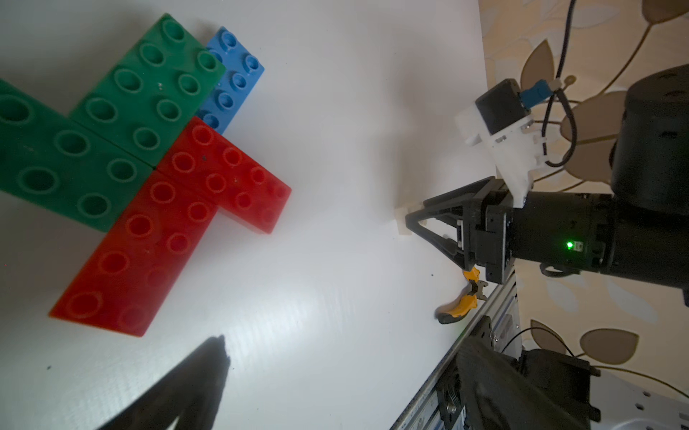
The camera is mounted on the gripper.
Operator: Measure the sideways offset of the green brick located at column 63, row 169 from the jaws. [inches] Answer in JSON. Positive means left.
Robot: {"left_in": 4.1}
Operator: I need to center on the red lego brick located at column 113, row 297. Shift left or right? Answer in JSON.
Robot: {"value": "left"}
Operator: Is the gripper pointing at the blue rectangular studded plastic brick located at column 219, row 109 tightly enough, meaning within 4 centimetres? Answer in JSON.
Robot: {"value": false}
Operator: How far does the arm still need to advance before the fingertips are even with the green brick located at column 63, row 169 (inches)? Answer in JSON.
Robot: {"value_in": 1.0}
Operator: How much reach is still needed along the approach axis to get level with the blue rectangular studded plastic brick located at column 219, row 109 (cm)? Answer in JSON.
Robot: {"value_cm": 9.2}
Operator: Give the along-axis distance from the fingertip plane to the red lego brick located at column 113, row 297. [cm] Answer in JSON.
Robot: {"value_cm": 1.1}
